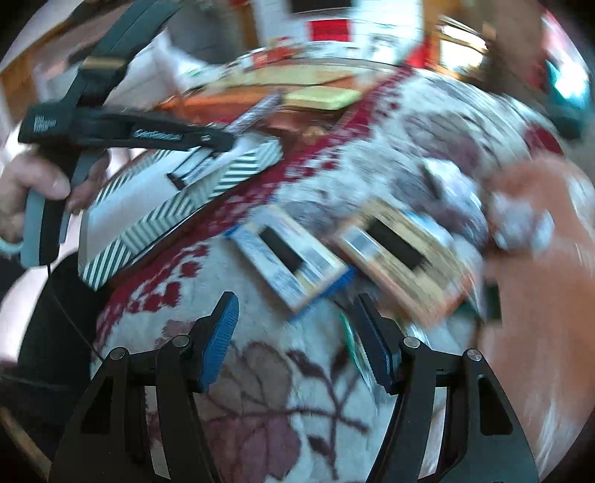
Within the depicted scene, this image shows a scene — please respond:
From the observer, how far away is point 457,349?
0.500ft

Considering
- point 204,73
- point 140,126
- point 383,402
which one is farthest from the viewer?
point 204,73

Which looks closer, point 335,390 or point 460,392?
point 460,392

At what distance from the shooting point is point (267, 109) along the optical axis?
0.719 ft

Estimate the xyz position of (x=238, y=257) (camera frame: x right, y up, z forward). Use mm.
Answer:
(-58, -15, 235)

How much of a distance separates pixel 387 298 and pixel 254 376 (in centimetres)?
12.2

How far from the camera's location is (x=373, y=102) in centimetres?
40.5

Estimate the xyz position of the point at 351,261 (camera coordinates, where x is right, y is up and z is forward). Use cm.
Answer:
(4.6, -1.4, 17.9)

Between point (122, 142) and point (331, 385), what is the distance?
0.211m

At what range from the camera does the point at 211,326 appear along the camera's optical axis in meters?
0.085

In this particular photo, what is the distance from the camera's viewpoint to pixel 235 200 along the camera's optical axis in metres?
0.305

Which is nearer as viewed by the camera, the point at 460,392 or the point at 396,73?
the point at 460,392

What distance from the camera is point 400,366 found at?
0.215 ft

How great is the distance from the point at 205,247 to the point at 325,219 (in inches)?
5.58

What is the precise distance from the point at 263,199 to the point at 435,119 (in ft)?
1.174

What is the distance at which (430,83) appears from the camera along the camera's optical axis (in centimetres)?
36.3

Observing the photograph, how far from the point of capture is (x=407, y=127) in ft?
1.195
